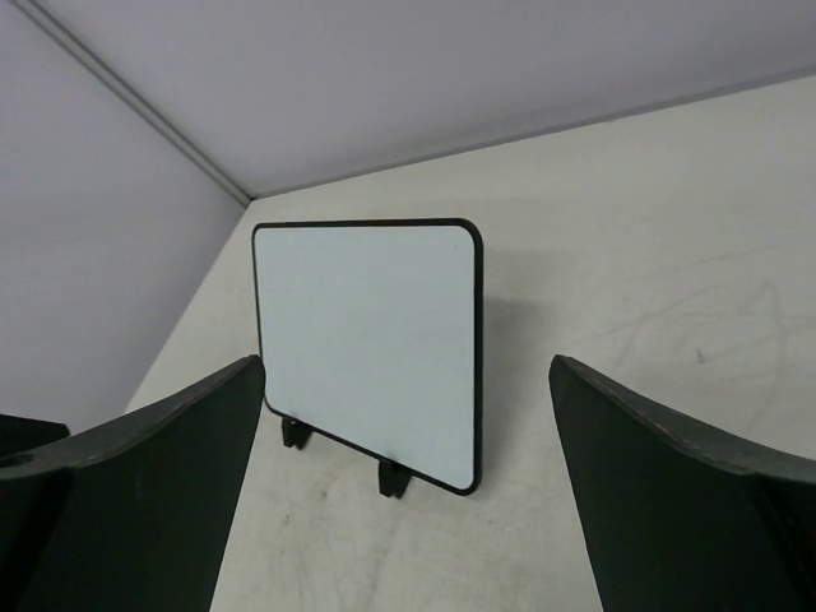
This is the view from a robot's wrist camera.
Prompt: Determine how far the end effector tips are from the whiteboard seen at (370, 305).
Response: The whiteboard seen at (370, 305) is 284 mm away.

